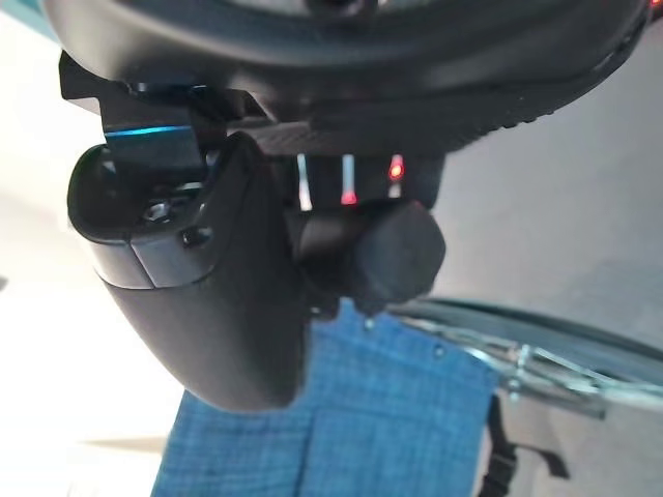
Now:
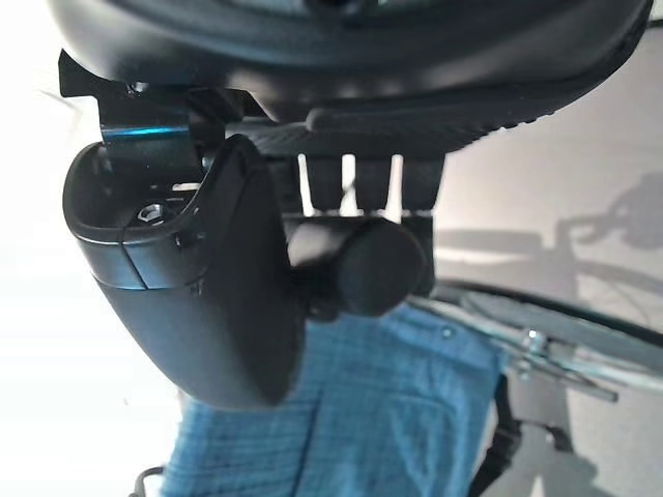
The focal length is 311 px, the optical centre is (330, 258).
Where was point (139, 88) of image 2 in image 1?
on the gripper
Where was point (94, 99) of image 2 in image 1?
on the gripper
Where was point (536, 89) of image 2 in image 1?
on the gripper
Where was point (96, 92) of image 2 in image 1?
on the gripper
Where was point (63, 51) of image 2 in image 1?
on the gripper
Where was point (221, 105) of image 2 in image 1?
on the gripper
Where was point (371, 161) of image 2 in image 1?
on the gripper
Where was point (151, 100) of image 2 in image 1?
on the gripper
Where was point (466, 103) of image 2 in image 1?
on the gripper
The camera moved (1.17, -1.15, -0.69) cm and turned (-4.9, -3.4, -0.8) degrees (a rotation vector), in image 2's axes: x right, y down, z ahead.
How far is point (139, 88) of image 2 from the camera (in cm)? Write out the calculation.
Same point in image 1: it moves with the camera, so can't triangulate
Depth ≈ 5.6 cm
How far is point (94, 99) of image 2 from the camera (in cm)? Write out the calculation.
Same point in image 1: it moves with the camera, so can't triangulate
Depth ≈ 5.8 cm
